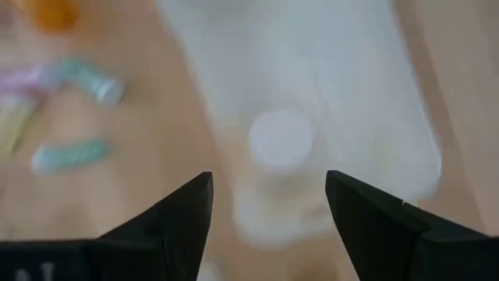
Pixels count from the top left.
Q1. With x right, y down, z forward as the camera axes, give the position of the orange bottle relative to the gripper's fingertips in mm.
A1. (-204, -143, 141)

